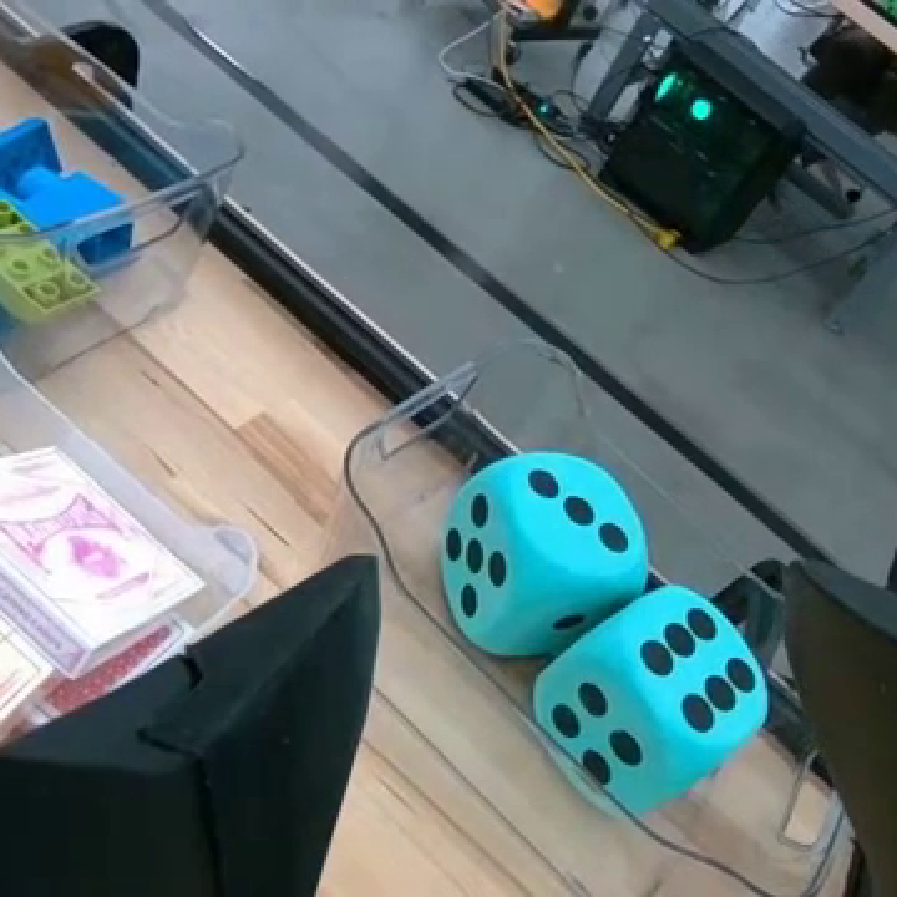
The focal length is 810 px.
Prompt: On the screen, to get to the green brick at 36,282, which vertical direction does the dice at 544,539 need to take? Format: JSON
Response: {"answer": "up"}

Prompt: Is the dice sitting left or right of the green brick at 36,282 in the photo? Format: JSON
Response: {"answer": "right"}

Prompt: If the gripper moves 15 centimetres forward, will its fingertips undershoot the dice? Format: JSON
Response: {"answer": true}

